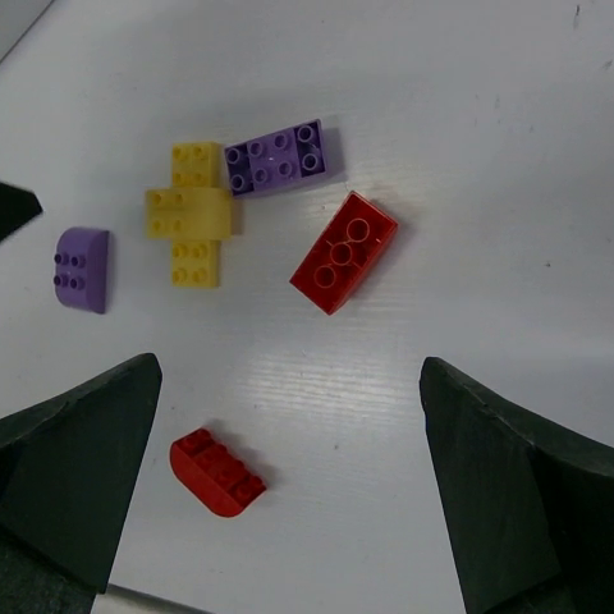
> what sideways move puts the gripper in line with the red lego @ 353,239? Tell me briefly.
Looks like 31 millimetres right.
> quick check: the yellow lego @ 195,256 left or right of the tool tip
Tell me briefly.
The answer is left.
> Tell me how far the end effector's fingertips are from the purple lego @ 81,278. Tell me briefly.
I'd put it at 263 millimetres.
> Determine the axial distance between the fingertips and the yellow lego @ 195,256. Tell me briefly.
About 152 millimetres.
> The red lego @ 353,239 — how far ahead of the fingertips along the approach axis? Tell me briefly.
123 millimetres ahead.
